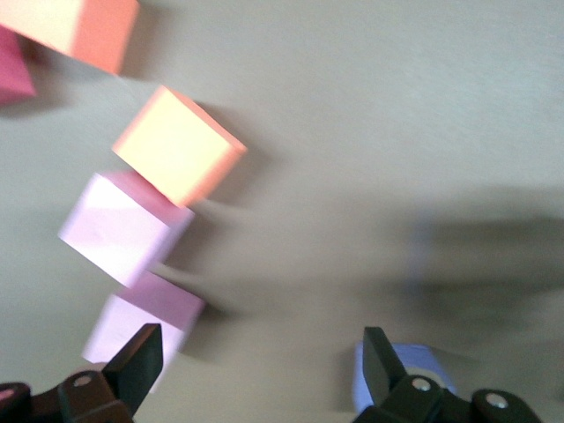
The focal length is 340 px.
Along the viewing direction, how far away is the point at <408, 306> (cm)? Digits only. 30.4
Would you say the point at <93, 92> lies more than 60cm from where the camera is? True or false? False.
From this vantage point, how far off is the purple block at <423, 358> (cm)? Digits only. 28.5
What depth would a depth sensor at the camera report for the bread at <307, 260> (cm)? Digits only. Not found.
